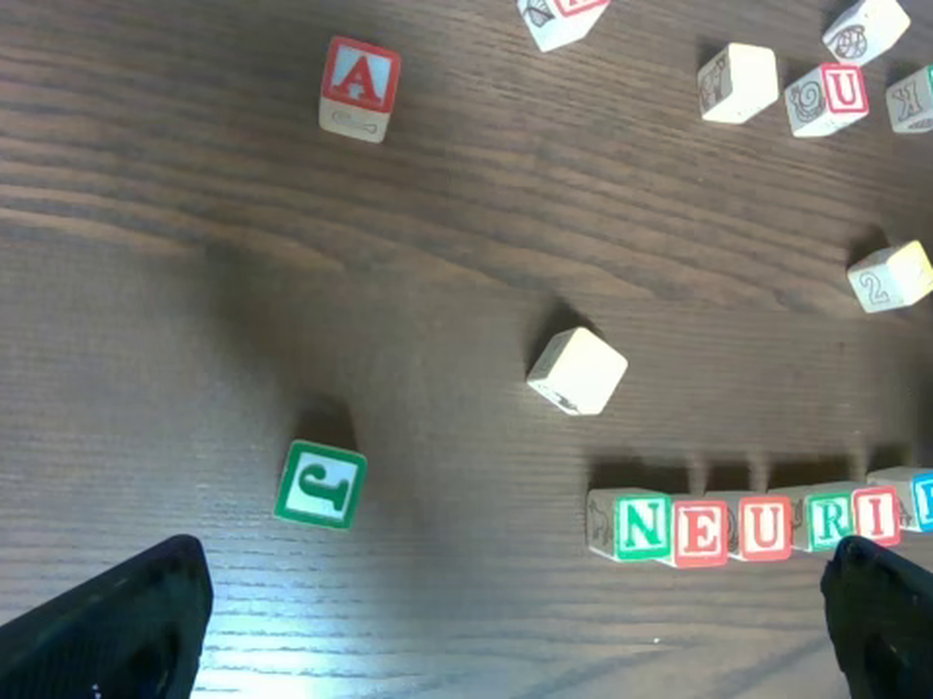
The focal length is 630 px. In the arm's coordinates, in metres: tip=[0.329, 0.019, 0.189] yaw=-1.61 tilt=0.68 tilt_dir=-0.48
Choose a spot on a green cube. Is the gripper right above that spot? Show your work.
Green cube: at (323, 474)
Where the gripper would land: (363, 486)
Gap right in the image ≈ -0.019 m
Gap up in the image ≈ 0.007 m
Image right, in the arm's axes = (cos(yaw), sin(yaw)) = (cos(-1.61), sin(-1.61)) = (-0.039, -0.999)
Image up, in the arm's axes = (-sin(yaw), cos(yaw)) = (0.999, -0.039)
Move = gap right × image right + gap up × image up = -0.019 × (-0.039, -0.999) + 0.007 × (0.999, -0.039) = (0.008, 0.019) m
New position = tip + move = (0.329, 0.019) + (0.008, 0.019) = (0.337, 0.038) m
Distance to move = √(0.008² + 0.019²) = 0.021 m
Lined up (within 0.02 m)? 0.021 ≥ 0.02, so no
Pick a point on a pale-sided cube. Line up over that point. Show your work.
Pale-sided cube: at (737, 78)
Where the gripper would land: (363, 486)
Gap right in the image ≈ 0.182 m
Gap up in the image ≈ 0.212 m
Image right, in the arm's axes = (cos(yaw), sin(yaw)) = (cos(-1.61), sin(-1.61)) = (-0.039, -0.999)
Image up, in the arm's axes = (-sin(yaw), cos(yaw)) = (0.999, -0.039)
Move = gap right × image right + gap up × image up = 0.182 × (-0.039, -0.999) + 0.212 × (0.999, -0.039) = (0.205, -0.190) m
New position = tip + move = (0.329, 0.019) + (0.205, -0.190) = (0.534, -0.171) m
Distance to move = √(0.205² + (-0.190)²) = 0.280 m
Lined up before moving (within 0.02 m)? 0.280 ≥ 0.02, so no
